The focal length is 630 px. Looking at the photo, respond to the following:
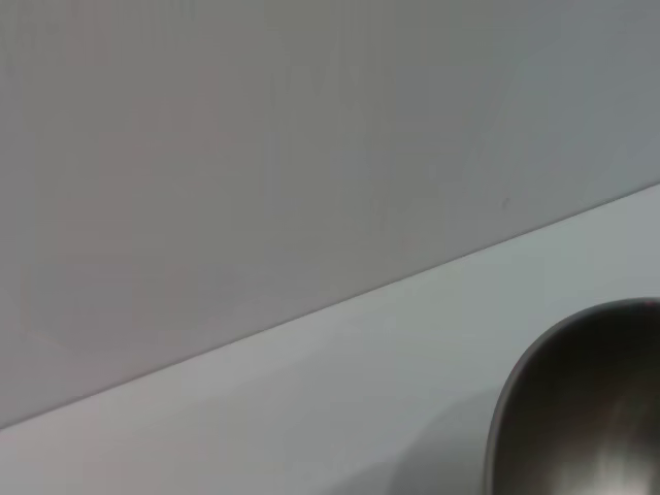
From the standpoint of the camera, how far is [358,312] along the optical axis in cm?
41.9

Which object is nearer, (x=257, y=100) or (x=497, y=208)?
(x=257, y=100)

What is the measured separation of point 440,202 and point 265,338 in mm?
144

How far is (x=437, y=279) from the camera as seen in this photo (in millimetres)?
445

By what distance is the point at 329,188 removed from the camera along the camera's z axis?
354mm

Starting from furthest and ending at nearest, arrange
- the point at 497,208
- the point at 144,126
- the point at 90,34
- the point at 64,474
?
the point at 497,208, the point at 64,474, the point at 144,126, the point at 90,34

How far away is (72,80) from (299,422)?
0.691 feet

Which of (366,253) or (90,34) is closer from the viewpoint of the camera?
(90,34)

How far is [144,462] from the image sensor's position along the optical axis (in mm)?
332

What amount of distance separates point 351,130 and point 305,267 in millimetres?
93

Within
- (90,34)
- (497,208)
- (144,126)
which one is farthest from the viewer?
(497,208)

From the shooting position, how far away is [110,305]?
32.9cm

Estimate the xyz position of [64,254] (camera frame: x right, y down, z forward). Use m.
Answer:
(-0.122, 0.002, 0.298)

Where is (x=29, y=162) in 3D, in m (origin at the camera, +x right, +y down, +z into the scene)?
(-0.122, -0.036, 0.263)

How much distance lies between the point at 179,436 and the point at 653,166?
42.4 cm

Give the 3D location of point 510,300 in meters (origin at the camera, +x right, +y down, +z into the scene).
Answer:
(0.128, 0.034, 0.431)

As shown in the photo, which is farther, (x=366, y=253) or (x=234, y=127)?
(x=366, y=253)

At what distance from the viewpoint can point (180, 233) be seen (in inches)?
12.70

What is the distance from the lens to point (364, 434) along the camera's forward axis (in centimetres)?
34.6

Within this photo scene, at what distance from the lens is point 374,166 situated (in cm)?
36.1

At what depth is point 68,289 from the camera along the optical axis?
31.1 cm

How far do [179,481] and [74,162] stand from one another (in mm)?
168

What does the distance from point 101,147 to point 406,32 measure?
0.156 metres
